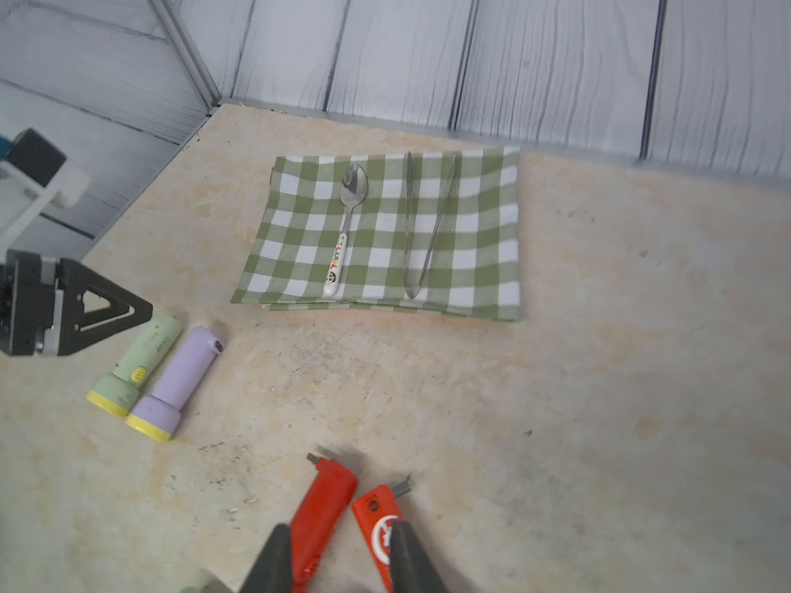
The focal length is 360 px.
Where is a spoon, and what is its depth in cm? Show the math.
Pixel: (356, 182)
Edge pixels: (329, 297), (359, 165)
Apparent span = √((359 − 329)² + (297 − 165)²) = 135 px
Physical span ≈ 16.8 cm
Depth = focal length × physical span / apparent span = 360 × 16.8 / 135 = 44.8 cm
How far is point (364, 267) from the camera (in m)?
0.41
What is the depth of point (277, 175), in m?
0.49
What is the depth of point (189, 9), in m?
0.60
